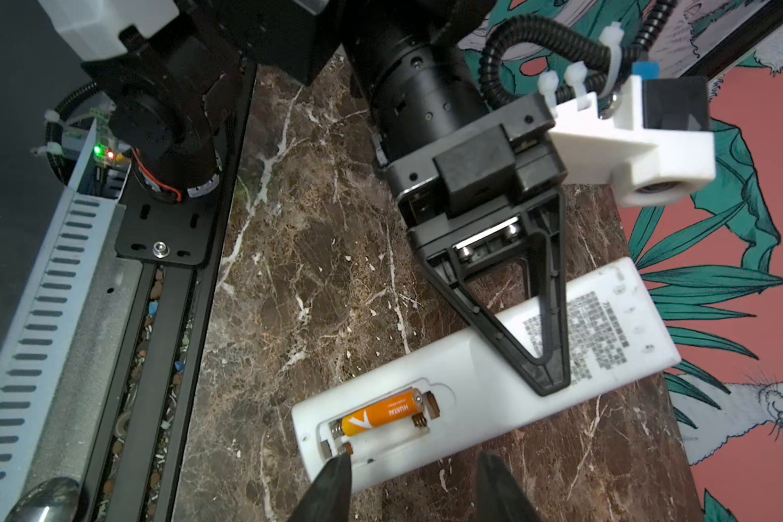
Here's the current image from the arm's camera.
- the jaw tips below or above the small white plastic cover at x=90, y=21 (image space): below
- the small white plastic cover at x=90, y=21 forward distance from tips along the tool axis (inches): 7
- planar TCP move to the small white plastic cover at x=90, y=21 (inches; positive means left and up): +7, +5
